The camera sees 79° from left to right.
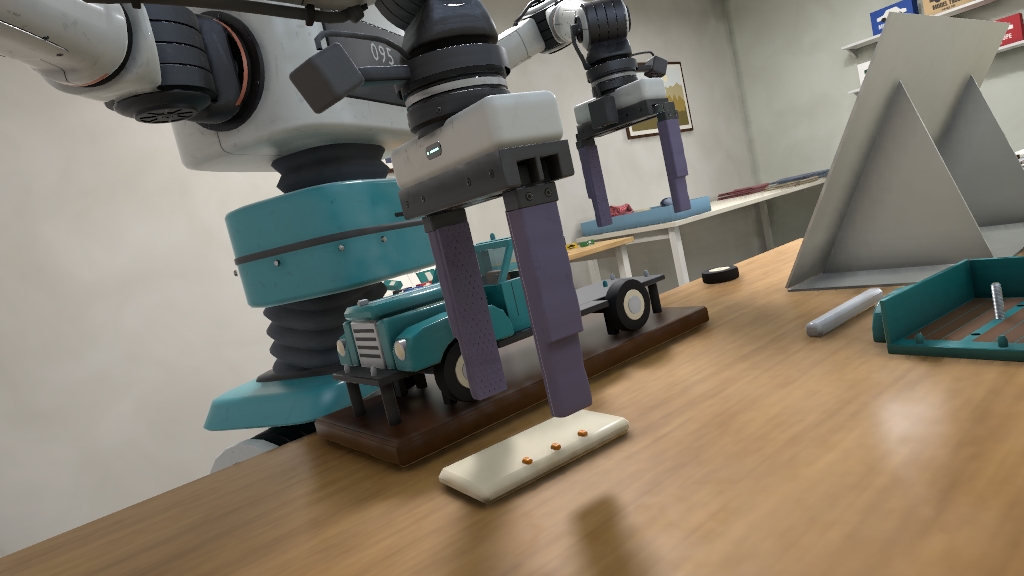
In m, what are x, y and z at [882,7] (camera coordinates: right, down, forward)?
(2.649, -2.006, 4.428)

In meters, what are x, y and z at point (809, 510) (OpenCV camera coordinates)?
(0.130, 0.097, 0.270)

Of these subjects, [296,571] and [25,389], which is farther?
[25,389]

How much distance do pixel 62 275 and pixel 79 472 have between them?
0.745 metres

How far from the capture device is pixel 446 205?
36.9 centimetres

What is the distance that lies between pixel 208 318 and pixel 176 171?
0.630m

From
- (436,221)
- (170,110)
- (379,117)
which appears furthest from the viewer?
(379,117)

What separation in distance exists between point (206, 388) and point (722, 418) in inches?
104.84

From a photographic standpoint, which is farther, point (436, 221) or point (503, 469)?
point (436, 221)

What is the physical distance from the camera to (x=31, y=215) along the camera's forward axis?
228.7 cm

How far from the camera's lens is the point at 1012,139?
4.055 meters

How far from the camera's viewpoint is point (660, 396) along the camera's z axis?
463 millimetres

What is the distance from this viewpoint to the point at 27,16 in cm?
38.5

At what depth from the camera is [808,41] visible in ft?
15.926

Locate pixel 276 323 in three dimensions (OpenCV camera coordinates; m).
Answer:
(-0.292, 0.044, 0.768)

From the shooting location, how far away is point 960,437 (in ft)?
0.995

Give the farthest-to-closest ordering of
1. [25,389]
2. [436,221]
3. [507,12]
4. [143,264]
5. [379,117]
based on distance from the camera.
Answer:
[507,12], [143,264], [25,389], [379,117], [436,221]

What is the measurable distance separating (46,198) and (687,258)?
12.922 feet

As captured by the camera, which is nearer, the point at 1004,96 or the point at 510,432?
the point at 510,432

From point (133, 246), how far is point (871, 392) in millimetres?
2738

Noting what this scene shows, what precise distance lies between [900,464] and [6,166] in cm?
286.3

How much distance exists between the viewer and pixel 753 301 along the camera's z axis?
2.359ft

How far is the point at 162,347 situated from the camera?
2.525m
